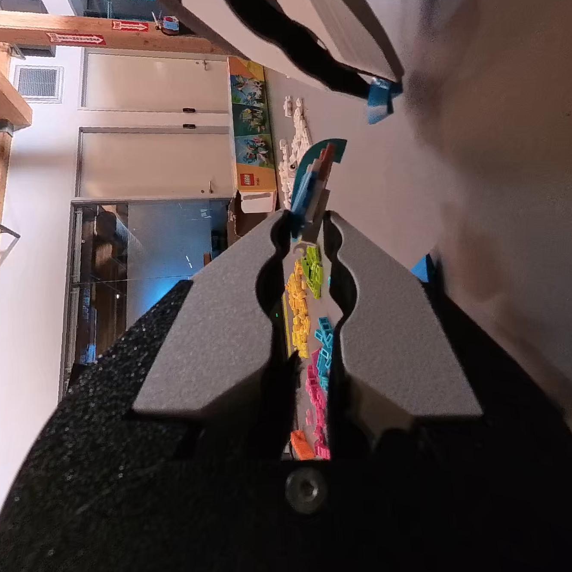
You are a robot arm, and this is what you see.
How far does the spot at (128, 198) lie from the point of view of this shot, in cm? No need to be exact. Its depth is about 398cm.
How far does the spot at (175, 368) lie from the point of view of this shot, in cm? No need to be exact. Its depth is about 7cm.
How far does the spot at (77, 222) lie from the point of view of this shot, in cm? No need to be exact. Its depth is about 396cm.
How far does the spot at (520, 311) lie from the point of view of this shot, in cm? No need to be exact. Its depth is about 10cm.
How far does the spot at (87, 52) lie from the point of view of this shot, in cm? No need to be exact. Its depth is about 437cm.
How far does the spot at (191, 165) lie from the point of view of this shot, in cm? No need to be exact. Its depth is about 429cm.
